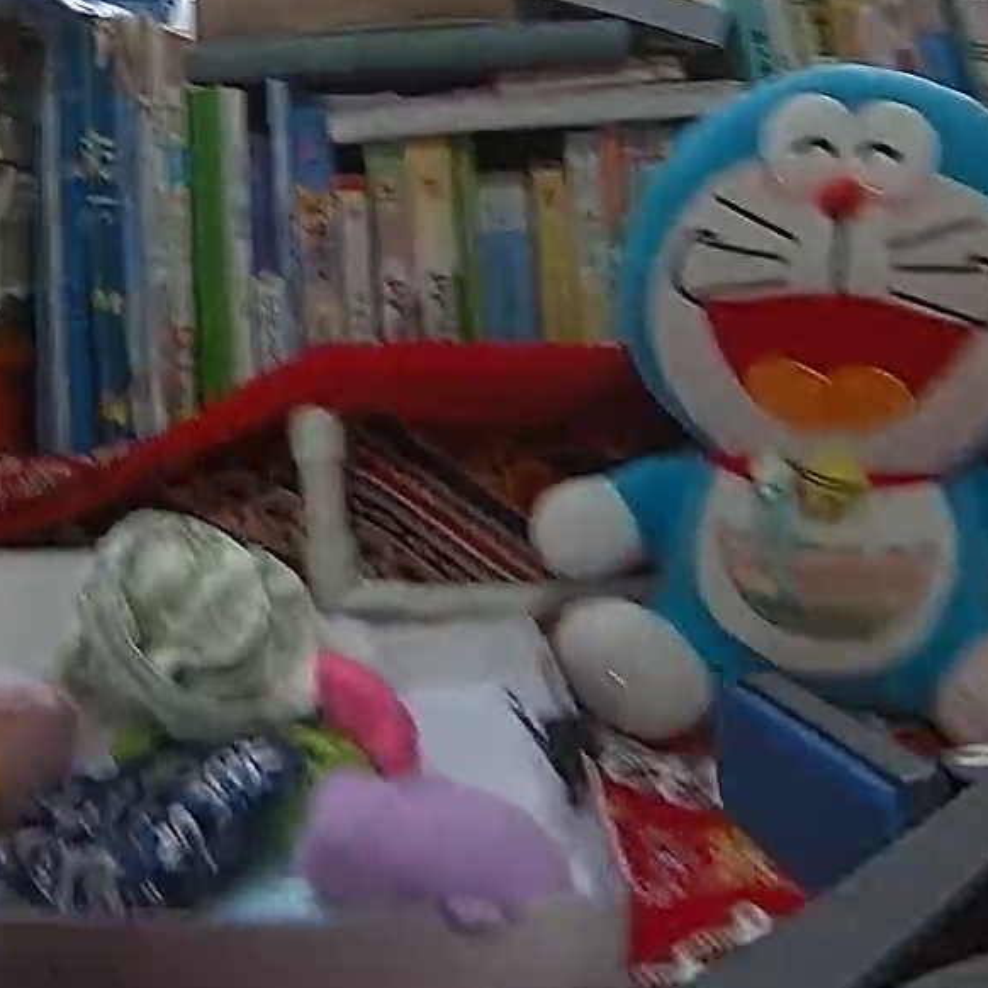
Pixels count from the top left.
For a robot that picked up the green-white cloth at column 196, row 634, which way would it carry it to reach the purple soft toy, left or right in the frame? right
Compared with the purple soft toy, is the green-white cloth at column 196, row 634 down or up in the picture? up
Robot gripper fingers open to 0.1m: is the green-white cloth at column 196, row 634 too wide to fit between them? no
